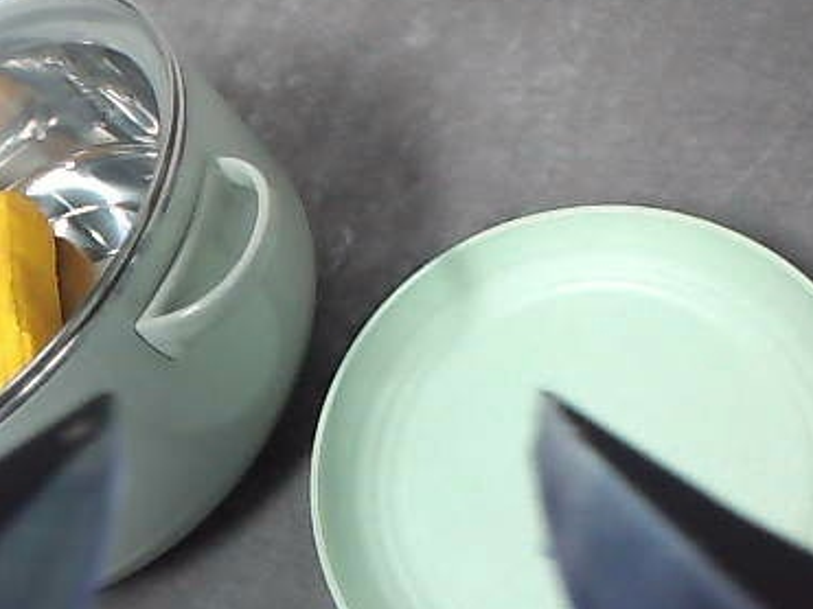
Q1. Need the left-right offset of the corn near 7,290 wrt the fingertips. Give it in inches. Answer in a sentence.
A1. The lateral move that lines the hand up with the corn near 7,290 is 5.4 inches to the left.

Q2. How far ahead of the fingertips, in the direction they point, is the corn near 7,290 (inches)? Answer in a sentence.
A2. The remaining forward travel before the fingers are even with the corn near 7,290 is 10.6 inches.

